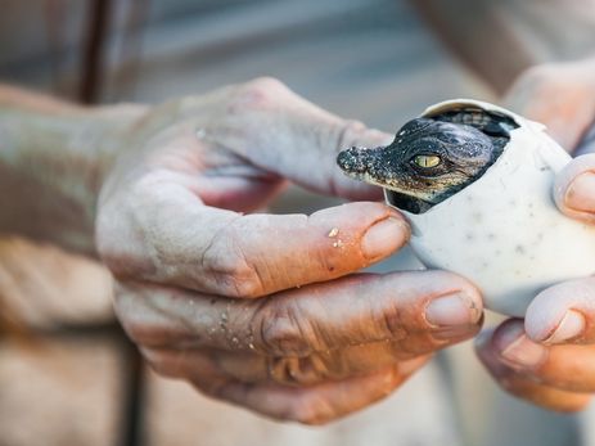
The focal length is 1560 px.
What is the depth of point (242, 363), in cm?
46.4
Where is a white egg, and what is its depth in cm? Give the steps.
Location: (509, 223)
Endpoints: (470, 102), (532, 297)
Size in pixels = sqrt((532 - 470)^2 + (297 - 102)^2) = 205 px
True size: about 5.3 cm
Depth = focal length * true size / size in pixels = 1560 * 5.3 / 205 = 40.3 cm
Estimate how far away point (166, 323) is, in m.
0.458
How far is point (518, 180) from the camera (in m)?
0.399
